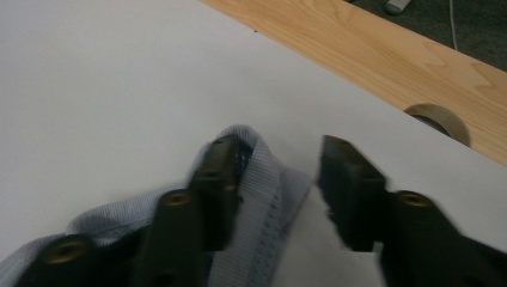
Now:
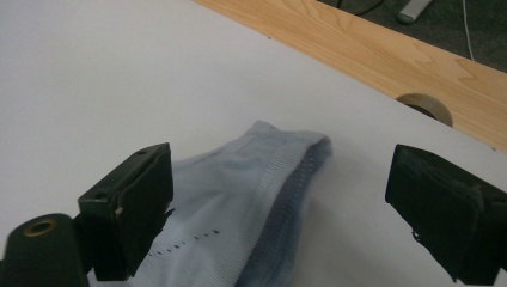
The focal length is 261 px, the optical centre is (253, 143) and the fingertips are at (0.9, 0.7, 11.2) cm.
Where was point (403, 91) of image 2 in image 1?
[413, 101]
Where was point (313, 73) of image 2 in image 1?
[309, 77]
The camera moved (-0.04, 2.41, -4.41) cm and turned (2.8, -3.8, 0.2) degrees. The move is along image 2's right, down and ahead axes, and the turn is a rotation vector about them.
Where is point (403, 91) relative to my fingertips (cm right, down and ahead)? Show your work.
Match in image 1: (413, 101)
Lens distortion: small
Without the rotation = (413, 101) rotated by (-2.8, 3.8, -0.2) degrees = (437, 112)
Parallax in x = 437 - 403 = 34 px
Pixels from centre = 437 - 253 = 184 px
Depth = (focal length * move right - pixels from centre * move ahead) / parallax = (261 * (-0.04) - 184 * (-4.41)) / 34 = (-10.44 - (-811.44)) / 34 = 801 / 34 = 23.6 cm
Right of the camera = (x - centre x) * depth / focal length = (403 - 253) * 23.6 / 261 = 13.6 cm
Down from the camera = (y - centre y) * depth / focal length = (91 - 143) * 23.6 / 261 = -4.7 cm
From the fingertips = (right, down, depth) - fingertips = (13.6, -4.7, 23.6) - (0.9, 0.7, 11.2) = (12.7, -5.4, 12.4) cm
Is that point where the fingertips would close? no
